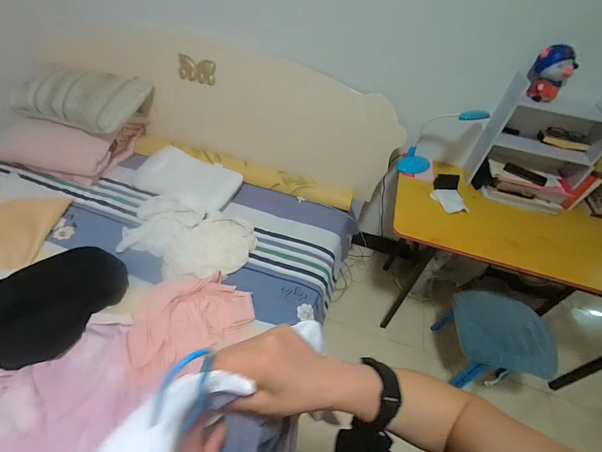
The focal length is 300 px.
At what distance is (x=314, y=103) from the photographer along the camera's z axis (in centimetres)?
148.1

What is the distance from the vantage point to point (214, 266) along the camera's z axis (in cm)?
116.8

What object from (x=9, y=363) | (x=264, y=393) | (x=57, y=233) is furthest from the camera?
(x=57, y=233)

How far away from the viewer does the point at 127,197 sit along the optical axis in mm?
1411

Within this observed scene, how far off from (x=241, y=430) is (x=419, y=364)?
1487mm

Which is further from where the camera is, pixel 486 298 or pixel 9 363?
pixel 486 298

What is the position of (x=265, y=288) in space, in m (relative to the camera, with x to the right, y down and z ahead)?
(-0.141, 0.249, 1.194)

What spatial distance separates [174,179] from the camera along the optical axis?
153.3cm

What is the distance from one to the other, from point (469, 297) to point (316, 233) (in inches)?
27.51

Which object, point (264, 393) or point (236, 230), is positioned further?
point (236, 230)

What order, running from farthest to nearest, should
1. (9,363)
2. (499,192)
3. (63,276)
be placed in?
(499,192) > (63,276) > (9,363)

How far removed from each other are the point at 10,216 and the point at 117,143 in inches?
22.21

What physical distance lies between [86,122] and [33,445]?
51.98 inches

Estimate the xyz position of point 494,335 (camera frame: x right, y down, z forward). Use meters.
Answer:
(0.778, 0.439, 1.202)

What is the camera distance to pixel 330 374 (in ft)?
0.94

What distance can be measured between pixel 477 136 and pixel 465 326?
858 mm

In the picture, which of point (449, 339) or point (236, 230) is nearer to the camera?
point (236, 230)

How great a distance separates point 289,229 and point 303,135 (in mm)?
504

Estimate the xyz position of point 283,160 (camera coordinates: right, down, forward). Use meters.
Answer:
(-0.091, -0.348, 1.592)

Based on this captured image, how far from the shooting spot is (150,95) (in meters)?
1.60

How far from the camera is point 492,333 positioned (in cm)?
120.3

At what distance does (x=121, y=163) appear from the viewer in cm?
152.1

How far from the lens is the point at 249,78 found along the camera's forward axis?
1566mm
